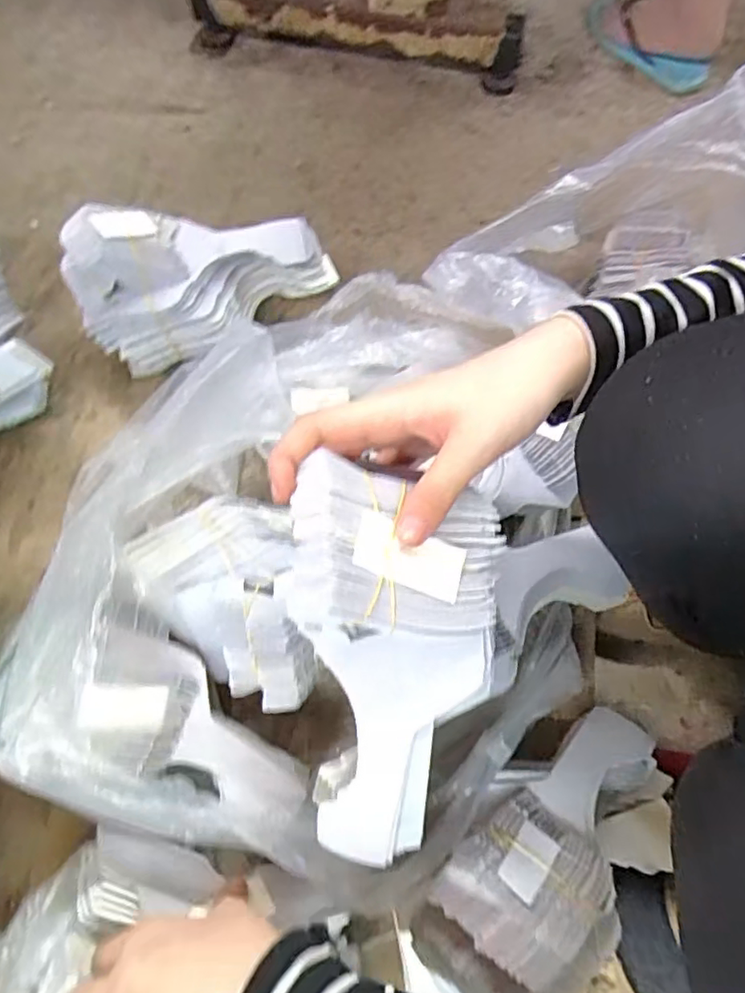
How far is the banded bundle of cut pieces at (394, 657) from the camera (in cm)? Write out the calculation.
Edges: (399, 478), (376, 867)
Actual span ≈ 18.2 cm
Span in the image = √((399 - 376)² + (867 - 478)²) = 390 px
Focal length ≈ 610 px
Distance = focal length · actual span / span in the image = 610 · 18.2 / 390 = 28.5 cm
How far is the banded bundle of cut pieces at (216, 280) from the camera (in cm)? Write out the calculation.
Edges: (61, 277), (339, 277)
Actual span ≈ 26.5 cm
Span in the image = 339 - 61 = 278 px
Distance = focal length · actual span / span in the image = 610 · 26.5 / 278 = 58.1 cm
